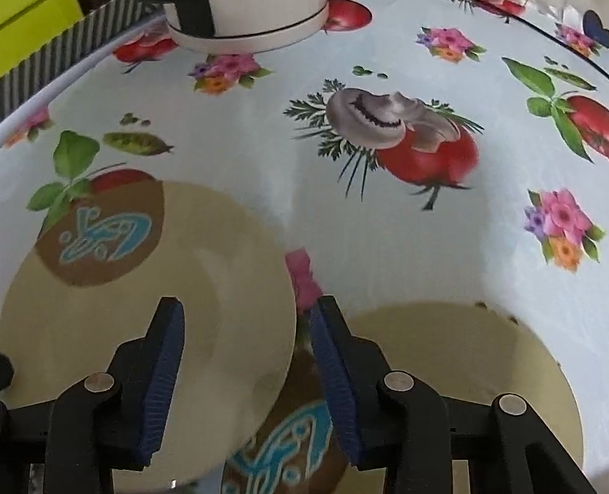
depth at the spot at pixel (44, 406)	6.6cm
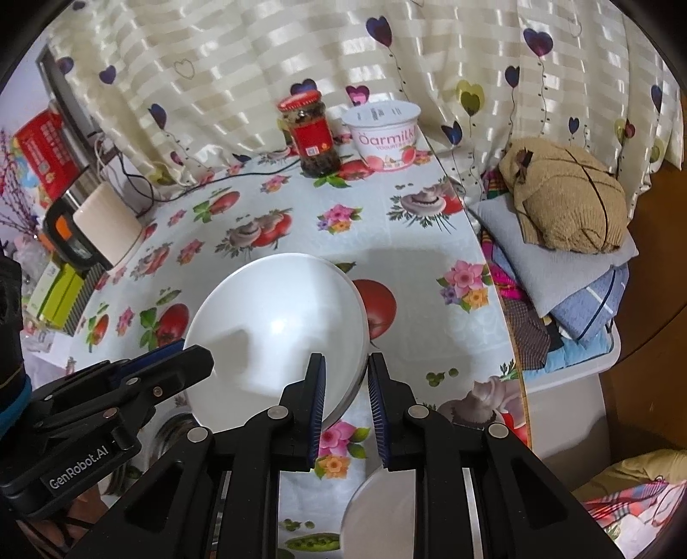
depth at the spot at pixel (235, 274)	15.8cm
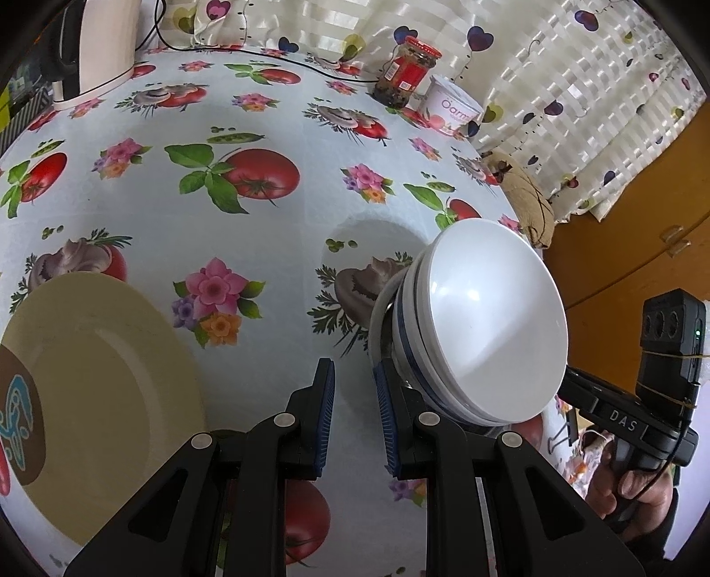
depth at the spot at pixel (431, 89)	36.3cm
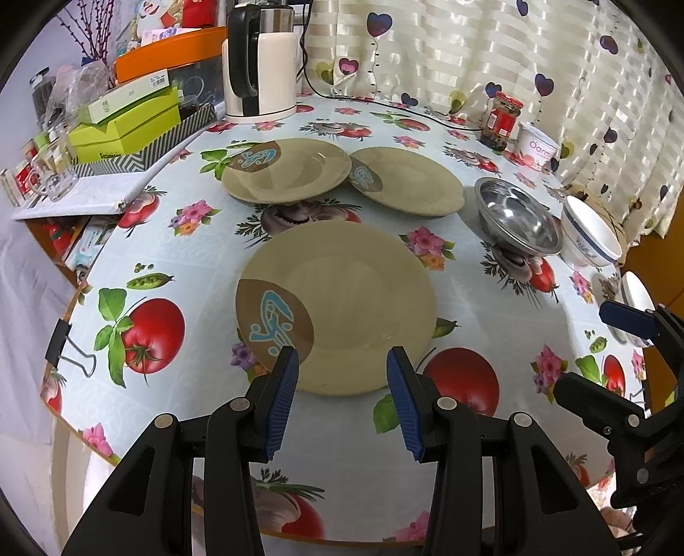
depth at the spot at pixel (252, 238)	23.2cm
